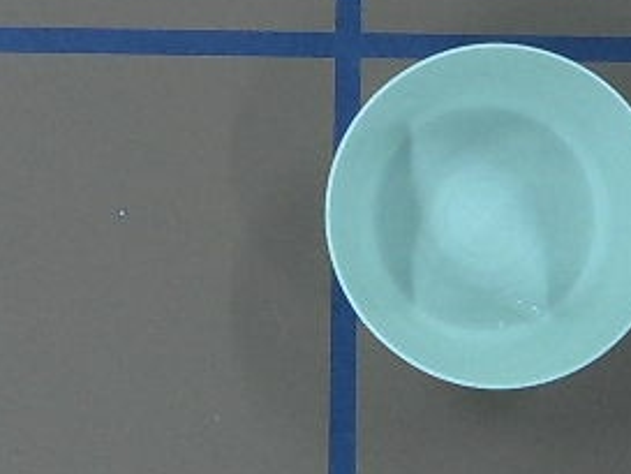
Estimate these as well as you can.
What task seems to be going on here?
The photo doesn't make the task clear, though it may involve the bowl on the taped surface.
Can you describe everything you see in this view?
A round, pale blue-green bowl sits on a plain grey surface, with its right edge cut off by the frame. Blue lines that look like tape cross on the surface, and the bowl covers part of them. The bowl looks empty, and there are a few tiny pale specks on the surface.
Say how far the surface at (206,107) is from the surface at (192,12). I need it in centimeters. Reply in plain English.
3.8 centimetres or so.
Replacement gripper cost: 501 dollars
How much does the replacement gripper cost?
The replacement gripper costs 501 dollars.
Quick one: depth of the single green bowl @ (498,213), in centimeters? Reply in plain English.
Around 41.2 centimetres.
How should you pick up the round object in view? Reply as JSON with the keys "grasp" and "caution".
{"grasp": "pinch the rim from above, with one finger inside and one outside", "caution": "grip gently and keep it level so it doesn't tip or slip"}
